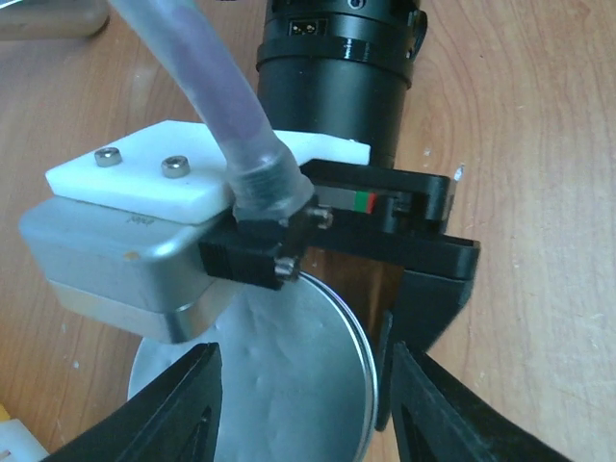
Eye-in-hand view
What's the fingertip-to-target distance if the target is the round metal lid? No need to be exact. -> 2 centimetres
